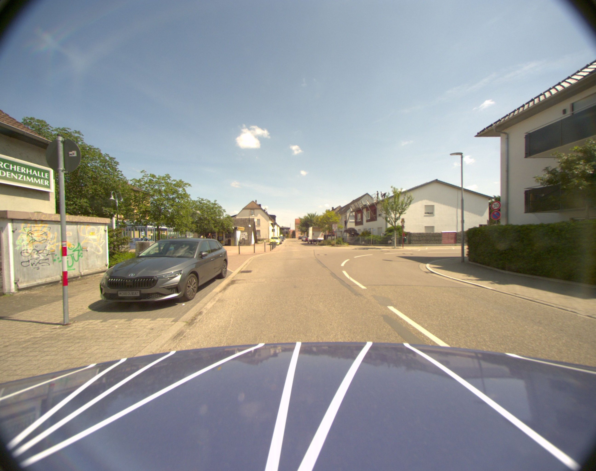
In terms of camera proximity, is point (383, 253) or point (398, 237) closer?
point (383, 253)

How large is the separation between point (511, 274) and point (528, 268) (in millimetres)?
785

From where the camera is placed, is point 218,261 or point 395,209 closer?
point 218,261

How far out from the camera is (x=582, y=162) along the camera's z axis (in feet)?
22.2

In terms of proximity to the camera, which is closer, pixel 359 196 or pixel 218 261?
pixel 218 261

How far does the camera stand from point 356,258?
14.6m

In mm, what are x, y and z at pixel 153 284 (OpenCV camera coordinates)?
(-2909, 928, 4185)

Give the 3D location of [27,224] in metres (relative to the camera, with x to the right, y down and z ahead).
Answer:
(-7.29, -0.37, 5.62)

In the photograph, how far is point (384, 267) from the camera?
1097cm

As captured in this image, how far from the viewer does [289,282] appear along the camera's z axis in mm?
7423

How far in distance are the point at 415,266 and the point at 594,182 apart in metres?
6.61

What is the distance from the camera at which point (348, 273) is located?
893 cm

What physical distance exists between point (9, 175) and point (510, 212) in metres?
23.3

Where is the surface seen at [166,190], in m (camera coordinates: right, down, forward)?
(-9.51, -3.35, 14.98)

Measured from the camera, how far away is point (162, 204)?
47.3ft

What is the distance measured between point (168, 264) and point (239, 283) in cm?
278

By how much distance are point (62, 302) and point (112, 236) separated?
4357mm

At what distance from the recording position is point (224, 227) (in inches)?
922

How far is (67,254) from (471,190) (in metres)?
38.2

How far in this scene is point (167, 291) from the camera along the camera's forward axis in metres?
4.31

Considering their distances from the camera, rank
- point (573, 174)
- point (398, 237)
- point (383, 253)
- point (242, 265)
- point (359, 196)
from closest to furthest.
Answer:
point (573, 174) → point (242, 265) → point (383, 253) → point (398, 237) → point (359, 196)

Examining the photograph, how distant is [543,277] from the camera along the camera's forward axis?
707 cm

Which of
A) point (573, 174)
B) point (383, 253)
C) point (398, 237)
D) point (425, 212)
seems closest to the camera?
point (573, 174)
